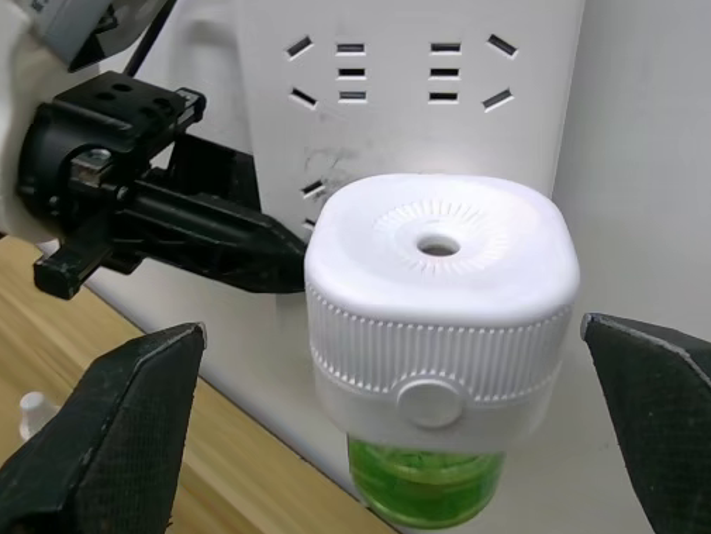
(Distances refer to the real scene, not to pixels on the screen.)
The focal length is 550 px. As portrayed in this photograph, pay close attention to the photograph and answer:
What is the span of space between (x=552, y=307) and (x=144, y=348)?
6.9cm

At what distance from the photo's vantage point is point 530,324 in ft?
0.316

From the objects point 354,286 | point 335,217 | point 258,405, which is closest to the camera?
point 354,286

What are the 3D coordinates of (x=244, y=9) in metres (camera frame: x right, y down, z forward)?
(-0.028, -0.064, 0.138)

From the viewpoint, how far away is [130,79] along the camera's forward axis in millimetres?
187

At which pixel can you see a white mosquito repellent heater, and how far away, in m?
(439,306), 0.095 m

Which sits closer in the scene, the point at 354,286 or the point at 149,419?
the point at 149,419

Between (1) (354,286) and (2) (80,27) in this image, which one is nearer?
(1) (354,286)

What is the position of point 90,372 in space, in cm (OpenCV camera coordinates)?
(-3.8, 1.5, 7.7)

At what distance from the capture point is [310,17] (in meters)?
0.135

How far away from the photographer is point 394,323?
0.316 feet

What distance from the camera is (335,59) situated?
0.139 m

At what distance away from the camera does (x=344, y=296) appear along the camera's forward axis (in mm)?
99

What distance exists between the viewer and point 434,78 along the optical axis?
0.135m

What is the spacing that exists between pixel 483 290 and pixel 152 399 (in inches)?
2.26

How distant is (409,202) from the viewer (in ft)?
0.426

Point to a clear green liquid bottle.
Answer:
(428, 482)

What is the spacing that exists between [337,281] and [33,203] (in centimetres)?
11.9

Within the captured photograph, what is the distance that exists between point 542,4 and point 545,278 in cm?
6.5
